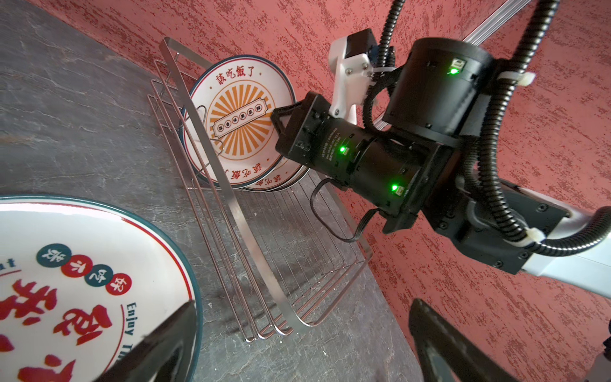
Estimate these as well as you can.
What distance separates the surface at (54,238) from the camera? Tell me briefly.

Maybe 17.0 cm.

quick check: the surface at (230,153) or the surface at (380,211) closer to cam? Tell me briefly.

It's the surface at (380,211).

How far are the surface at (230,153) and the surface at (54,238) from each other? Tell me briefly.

18.9 cm or so.

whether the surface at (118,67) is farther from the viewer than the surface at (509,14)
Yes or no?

no

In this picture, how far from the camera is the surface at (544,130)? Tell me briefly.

Looks like 58.3 cm.

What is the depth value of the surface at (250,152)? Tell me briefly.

Approximately 30.7 cm.

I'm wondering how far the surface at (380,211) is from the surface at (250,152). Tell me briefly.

My estimate is 19.6 cm.

